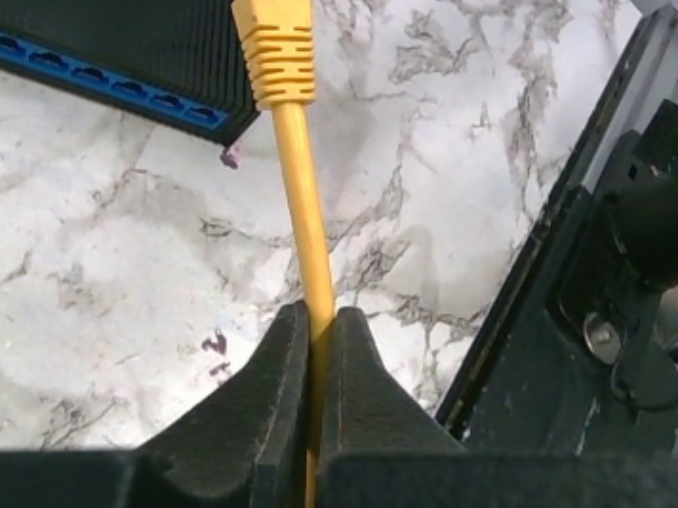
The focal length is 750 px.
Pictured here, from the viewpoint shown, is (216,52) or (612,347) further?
(612,347)

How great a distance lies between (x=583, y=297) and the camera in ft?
1.340

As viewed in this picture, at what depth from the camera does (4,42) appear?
25.2 centimetres

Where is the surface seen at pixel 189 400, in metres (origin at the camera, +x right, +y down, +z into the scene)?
(-0.051, 0.050, 0.260)

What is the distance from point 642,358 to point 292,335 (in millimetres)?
355

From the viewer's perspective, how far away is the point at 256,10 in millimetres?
135

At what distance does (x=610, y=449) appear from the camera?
385 mm

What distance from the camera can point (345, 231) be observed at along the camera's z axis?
1.092 ft

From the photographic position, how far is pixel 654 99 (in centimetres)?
57.3

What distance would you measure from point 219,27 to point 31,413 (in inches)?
6.29

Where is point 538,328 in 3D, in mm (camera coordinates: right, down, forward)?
(104, 39, 388)

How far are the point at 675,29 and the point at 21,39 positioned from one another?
0.582m

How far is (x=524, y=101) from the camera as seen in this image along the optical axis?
18.23 inches

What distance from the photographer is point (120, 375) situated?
0.249 m

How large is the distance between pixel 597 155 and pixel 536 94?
0.058 m

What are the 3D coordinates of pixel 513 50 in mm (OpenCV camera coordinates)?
(113, -132, 477)

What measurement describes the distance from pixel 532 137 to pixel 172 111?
24.8 cm

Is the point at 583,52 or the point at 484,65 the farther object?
the point at 583,52

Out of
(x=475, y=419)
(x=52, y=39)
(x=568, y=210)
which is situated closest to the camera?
(x=52, y=39)

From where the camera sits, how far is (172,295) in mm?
271

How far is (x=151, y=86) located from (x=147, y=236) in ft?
0.179

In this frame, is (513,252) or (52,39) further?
(513,252)

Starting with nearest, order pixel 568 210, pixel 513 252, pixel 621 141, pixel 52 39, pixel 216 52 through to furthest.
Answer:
1. pixel 52 39
2. pixel 216 52
3. pixel 513 252
4. pixel 568 210
5. pixel 621 141
